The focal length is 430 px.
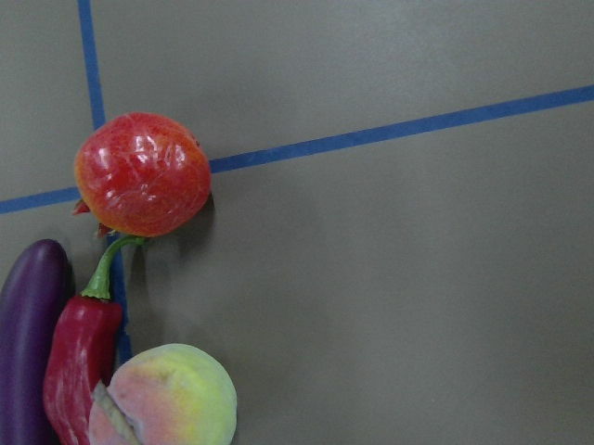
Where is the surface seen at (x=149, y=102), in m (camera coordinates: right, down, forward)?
(-0.110, -0.089, 0.319)

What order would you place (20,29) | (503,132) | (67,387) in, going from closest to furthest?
1. (67,387)
2. (503,132)
3. (20,29)

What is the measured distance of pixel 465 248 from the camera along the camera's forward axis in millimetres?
282

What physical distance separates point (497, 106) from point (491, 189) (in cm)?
5.7

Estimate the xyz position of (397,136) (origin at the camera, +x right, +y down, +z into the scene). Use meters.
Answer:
(0.069, -0.058, 0.295)

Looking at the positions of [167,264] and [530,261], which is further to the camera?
[167,264]

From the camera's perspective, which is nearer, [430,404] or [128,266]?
[430,404]

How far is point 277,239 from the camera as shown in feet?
0.978

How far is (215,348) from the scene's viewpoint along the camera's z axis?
0.296m

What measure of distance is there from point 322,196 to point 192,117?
4.43 inches

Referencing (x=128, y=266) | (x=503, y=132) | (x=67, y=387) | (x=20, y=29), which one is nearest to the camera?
(x=67, y=387)

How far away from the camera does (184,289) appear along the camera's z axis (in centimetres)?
30.2

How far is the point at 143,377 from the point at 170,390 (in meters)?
0.018

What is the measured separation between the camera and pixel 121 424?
0.228 m

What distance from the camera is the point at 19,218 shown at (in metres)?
0.323

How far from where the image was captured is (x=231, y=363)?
29.3 cm

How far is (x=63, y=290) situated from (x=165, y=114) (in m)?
0.143

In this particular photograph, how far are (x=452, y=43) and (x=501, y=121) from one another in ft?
0.213

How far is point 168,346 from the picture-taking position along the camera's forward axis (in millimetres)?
255

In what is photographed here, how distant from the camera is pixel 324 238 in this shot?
29.4cm

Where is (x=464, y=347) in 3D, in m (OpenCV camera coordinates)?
(0.108, 0.082, 0.277)

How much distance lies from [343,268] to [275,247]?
50 millimetres
